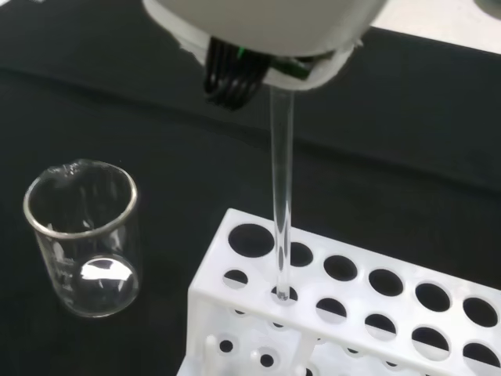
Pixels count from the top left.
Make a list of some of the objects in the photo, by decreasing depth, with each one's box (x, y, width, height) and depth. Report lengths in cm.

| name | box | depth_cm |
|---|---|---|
| clear glass beaker | [23, 160, 119, 157] | 34.4 |
| white test tube rack | [178, 209, 323, 167] | 27.6 |

